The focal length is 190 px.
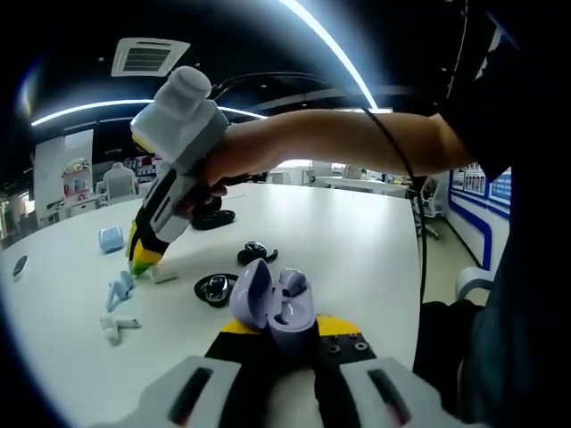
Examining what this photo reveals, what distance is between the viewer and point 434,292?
3.485ft

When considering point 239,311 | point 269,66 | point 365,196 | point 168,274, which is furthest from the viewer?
point 269,66

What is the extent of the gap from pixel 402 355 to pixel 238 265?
0.178 m

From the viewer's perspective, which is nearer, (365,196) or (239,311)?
(239,311)

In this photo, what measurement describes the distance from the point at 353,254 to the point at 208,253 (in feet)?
0.602

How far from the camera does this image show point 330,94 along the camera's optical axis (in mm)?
3416

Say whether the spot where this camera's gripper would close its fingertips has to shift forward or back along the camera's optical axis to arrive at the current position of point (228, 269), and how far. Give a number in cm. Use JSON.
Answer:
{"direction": "forward", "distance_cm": 6.4}

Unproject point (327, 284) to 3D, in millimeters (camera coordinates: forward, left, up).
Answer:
(167, -35, -56)

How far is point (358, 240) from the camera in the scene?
10.68 inches

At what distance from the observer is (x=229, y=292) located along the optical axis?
148 mm

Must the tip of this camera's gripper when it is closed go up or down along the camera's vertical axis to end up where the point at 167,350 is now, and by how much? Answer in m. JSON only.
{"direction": "down", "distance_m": 0.031}

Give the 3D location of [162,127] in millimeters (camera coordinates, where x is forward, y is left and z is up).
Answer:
(103, 95, 72)

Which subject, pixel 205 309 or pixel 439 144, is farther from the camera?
pixel 439 144

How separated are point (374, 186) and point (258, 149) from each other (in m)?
2.220

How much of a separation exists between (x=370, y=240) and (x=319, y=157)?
15.3cm

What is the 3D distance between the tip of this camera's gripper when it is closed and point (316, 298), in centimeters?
3.6

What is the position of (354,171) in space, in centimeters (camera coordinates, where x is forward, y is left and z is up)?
(235.5, -86.9, 71.0)

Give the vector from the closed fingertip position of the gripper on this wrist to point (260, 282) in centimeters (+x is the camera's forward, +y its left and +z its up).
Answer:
(-2.5, 1.4, 1.9)

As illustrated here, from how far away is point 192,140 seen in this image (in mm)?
121

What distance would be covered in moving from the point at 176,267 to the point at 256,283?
143mm

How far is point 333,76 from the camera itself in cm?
268.5

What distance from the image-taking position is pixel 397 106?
3.241m

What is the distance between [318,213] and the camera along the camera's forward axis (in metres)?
0.422

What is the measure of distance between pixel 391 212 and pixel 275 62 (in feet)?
10.622

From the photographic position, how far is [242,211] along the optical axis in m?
0.439

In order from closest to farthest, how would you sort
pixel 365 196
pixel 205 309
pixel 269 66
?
1. pixel 205 309
2. pixel 365 196
3. pixel 269 66

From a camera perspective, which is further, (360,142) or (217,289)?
(360,142)
